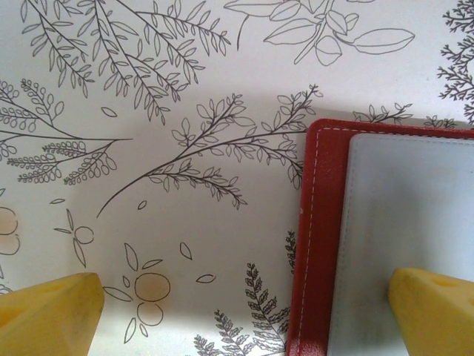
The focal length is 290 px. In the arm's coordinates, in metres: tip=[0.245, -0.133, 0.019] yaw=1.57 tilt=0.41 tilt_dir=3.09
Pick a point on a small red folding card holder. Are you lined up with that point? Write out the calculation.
Small red folding card holder: pixel (328, 137)
Where the gripper would land: (244, 274)
Gap right in the picture ≈ 0.029 m
Gap up in the picture ≈ 0.047 m
Picture right, in the arm's axes = (cos(yaw), sin(yaw)) = (cos(1.57), sin(1.57)) = (0.001, 1.000)
Picture up, in the arm's axes = (-sin(yaw), cos(yaw)) = (-1.000, 0.001)
Move = gap right × picture right + gap up × picture up = 0.029 × (0.001, 1.000) + 0.047 × (-1.000, 0.001) = (-0.047, 0.029) m
Target = tip + move = (0.245, -0.133) + (-0.047, 0.029) = (0.198, -0.104) m
Distance to move = √((-0.047)² + 0.029²) = 0.055 m
Lined up (within 0.02 m)? 0.055 ≥ 0.02, so no
